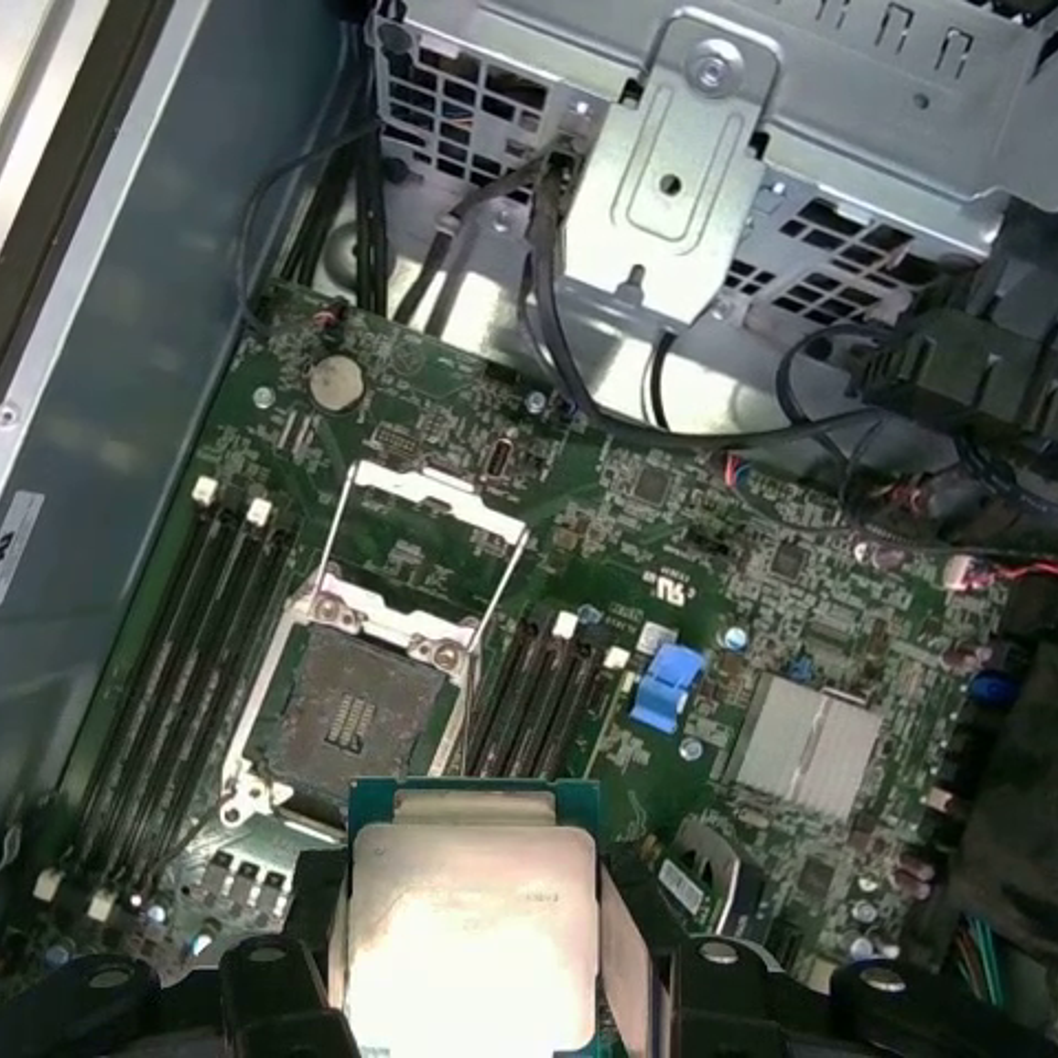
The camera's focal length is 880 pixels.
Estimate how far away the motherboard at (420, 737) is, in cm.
32.5
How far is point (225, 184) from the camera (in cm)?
24.6
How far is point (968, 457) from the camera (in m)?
0.273
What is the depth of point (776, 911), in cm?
32.2
